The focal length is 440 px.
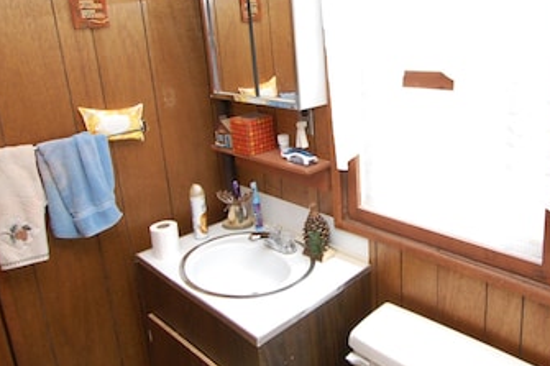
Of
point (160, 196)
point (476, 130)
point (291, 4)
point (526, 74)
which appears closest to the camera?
point (526, 74)

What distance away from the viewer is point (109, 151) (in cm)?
175

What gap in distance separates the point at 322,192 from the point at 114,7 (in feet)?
3.29

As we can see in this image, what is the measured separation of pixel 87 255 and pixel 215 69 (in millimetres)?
839

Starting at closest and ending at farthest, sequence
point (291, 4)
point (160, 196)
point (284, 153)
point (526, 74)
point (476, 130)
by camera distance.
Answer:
point (526, 74)
point (476, 130)
point (291, 4)
point (284, 153)
point (160, 196)

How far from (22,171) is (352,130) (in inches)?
41.6

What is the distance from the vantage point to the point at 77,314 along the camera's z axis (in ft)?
6.11

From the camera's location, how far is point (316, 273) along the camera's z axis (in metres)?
1.52

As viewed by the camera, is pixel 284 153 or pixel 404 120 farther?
pixel 284 153

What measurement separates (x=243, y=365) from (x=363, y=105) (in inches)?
32.5

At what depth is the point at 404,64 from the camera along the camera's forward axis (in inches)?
45.4

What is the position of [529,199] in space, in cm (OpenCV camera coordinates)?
(64, 4, 102)

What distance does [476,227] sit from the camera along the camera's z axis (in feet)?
3.83

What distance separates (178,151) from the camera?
1940mm

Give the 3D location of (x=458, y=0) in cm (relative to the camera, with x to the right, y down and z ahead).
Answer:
(44, -44, 97)

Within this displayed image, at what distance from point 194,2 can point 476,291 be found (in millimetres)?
1513

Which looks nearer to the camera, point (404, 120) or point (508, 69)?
point (508, 69)

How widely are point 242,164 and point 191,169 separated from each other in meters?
0.21

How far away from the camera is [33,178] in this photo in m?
1.61

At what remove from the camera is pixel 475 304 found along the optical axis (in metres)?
1.22

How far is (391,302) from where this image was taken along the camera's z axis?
1.48m

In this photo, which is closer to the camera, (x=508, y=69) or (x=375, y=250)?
(x=508, y=69)

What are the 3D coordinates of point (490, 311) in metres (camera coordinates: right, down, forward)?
(0.61, 0.36, 1.19)
